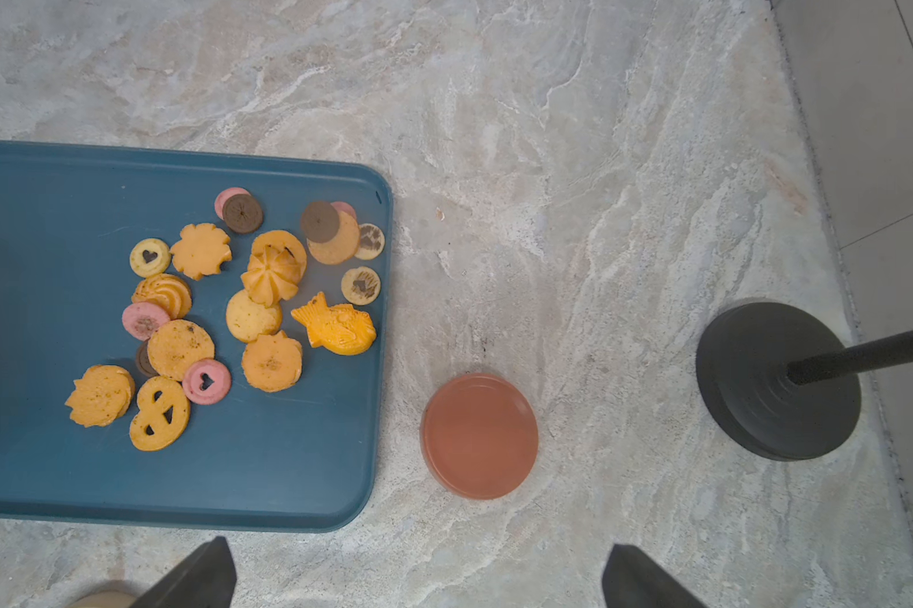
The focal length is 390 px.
From the fingertips, how far forward (along the gripper axis) is the terracotta lid at (478,421), in centimetres? Just the number. 16.2
How far apart are the jaw tips and the tray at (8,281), in centimetres? Just the number. 39.8
In this wrist-cam shot, is the terracotta lid at (478,421) right of the fingers? Reply YES or NO. YES
